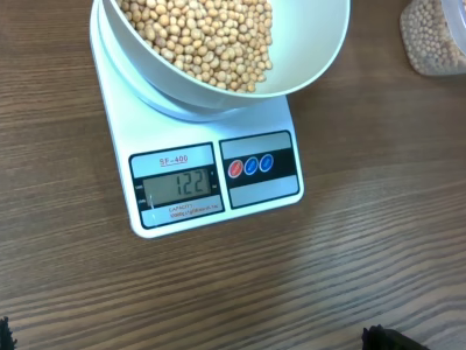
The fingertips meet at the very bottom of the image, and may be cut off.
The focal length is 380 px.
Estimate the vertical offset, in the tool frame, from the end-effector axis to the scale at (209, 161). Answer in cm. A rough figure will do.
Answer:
2 cm down
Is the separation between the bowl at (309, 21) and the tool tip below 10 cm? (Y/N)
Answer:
N
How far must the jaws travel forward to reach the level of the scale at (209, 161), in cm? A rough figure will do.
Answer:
Approximately 21 cm
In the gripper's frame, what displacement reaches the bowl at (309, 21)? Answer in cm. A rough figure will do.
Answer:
8 cm right, then 8 cm up, then 24 cm forward
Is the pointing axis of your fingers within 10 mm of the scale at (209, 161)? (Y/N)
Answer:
N
